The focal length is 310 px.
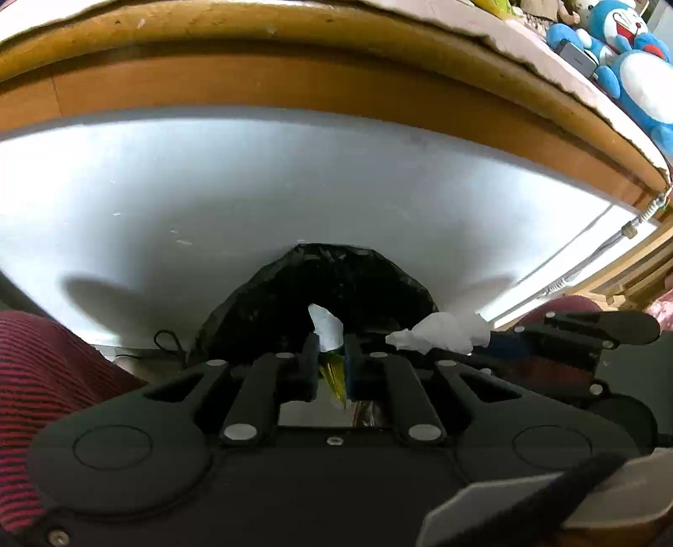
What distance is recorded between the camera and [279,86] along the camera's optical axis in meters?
0.140

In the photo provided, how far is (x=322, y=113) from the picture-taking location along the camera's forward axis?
0.182 m

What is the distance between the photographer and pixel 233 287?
0.366 m

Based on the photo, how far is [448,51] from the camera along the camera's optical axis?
0.369 ft

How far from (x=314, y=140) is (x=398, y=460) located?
195mm

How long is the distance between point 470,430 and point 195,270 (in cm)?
32.6

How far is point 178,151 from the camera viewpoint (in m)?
0.187

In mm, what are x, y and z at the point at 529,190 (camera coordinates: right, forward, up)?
(198, 268, 76)

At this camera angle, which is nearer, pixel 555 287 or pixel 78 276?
pixel 78 276

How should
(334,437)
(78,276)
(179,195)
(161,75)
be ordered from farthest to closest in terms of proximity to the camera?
(78,276)
(179,195)
(161,75)
(334,437)

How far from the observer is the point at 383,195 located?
260 millimetres

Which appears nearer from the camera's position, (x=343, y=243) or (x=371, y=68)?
(x=371, y=68)

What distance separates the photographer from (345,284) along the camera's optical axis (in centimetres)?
33.7

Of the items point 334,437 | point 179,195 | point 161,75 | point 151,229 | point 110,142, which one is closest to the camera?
point 334,437

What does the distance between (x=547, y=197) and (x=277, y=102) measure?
11.51 inches

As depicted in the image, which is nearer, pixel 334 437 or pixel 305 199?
pixel 334 437

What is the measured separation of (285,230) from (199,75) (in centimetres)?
17.6

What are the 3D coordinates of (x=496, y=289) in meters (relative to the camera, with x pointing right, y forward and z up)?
(0.280, 0.492, -0.041)

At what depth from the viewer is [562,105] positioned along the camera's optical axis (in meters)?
0.135

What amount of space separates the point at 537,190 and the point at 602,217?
0.599 feet

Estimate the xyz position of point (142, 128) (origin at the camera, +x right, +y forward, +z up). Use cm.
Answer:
(-12.5, 16.2, 8.9)

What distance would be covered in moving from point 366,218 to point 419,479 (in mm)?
255

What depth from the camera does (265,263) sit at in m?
0.331
